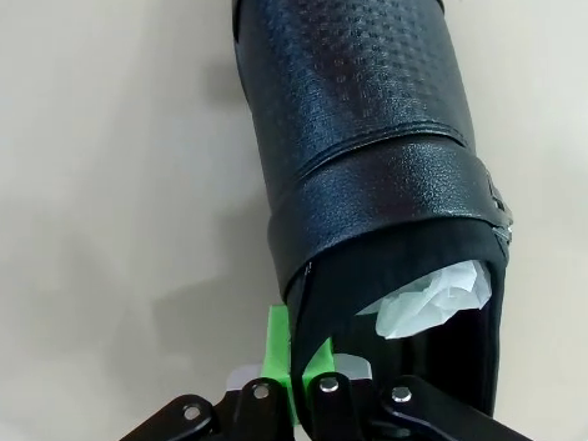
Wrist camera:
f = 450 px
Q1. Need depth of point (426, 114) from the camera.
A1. 12.0 cm.

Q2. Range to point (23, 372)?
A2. 19.7 cm.

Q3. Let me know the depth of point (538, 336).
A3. 23.7 cm.

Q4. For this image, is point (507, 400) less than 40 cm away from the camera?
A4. Yes.

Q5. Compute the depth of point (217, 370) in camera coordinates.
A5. 21.0 cm.

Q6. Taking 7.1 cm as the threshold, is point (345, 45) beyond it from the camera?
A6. Yes.

